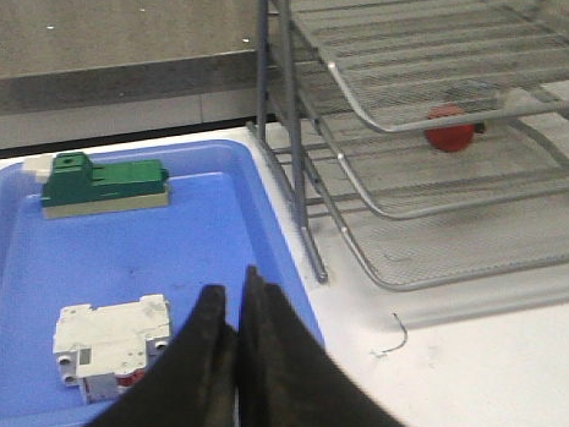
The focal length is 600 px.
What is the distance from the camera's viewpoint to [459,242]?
53.4 cm

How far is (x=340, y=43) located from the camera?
20.28 inches

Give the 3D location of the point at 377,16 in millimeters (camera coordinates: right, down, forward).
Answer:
(87, -186, 569)

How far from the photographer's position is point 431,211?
0.42m

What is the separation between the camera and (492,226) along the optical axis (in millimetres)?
553

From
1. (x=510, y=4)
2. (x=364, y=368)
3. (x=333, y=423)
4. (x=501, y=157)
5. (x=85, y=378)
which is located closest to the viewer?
(x=333, y=423)

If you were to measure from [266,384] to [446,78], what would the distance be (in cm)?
40.8

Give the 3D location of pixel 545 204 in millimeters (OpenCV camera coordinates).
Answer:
(243, -9, 583)

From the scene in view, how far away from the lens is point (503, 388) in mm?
418

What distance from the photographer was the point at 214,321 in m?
0.10

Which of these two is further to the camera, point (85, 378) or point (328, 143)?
point (328, 143)

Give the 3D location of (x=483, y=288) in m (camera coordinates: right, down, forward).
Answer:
(0.159, 0.059, 0.497)

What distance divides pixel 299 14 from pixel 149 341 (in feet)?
1.12

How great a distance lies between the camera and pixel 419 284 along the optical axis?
439mm

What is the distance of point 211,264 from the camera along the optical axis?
0.51m

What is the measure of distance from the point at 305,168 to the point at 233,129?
0.23 metres

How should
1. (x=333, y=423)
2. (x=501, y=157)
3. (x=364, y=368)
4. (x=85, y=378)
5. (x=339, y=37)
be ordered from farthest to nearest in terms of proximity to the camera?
(x=501, y=157)
(x=339, y=37)
(x=364, y=368)
(x=85, y=378)
(x=333, y=423)

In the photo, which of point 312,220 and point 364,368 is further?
point 312,220

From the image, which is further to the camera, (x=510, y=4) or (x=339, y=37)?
(x=510, y=4)

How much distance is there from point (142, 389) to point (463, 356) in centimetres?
39.6

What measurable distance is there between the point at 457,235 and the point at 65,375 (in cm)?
34.2

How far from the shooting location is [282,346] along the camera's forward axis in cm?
9.2

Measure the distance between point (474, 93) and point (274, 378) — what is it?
38.8cm
